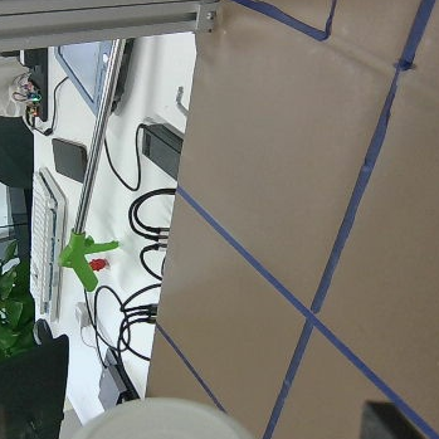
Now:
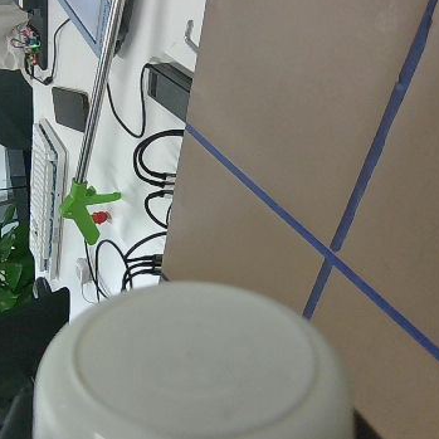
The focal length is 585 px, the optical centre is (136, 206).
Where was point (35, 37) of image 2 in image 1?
[36, 91]
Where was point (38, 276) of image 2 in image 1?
[38, 317]
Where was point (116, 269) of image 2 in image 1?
[114, 315]
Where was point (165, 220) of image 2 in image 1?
[160, 273]
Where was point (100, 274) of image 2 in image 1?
[98, 319]
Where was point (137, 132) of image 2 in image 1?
[133, 186]
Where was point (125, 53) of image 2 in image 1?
[121, 112]
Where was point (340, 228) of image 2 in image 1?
[318, 292]
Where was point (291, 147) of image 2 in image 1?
[272, 215]
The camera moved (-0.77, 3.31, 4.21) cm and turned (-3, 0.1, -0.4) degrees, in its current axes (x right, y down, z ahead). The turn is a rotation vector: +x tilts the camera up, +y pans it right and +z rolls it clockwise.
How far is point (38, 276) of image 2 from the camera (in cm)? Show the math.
In image 1: (38, 317)
Lens distortion: small
Corrected for the turn = (38, 317) rotated by (3, -0.1, 0.4) degrees = (37, 285)
Shift in y = 285 - 276 = 9 px, too small to triangulate
Depth: about 165.7 cm
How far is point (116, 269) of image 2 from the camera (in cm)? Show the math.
In image 1: (114, 315)
Lens distortion: small
Corrected for the turn = (114, 315) rotated by (3, -0.1, 0.4) degrees = (113, 283)
Shift in y = 283 - 269 = 14 px
Pixels from centre = 283 - 206 = 77 px
Depth = (focal length * move down - pixels from centre * move ahead) / shift = (585 * 3.31 - 77 * 4.21) / 14 = (1936.35 - 324.17) / 14 = 1612.18 / 14 = 115.2 cm
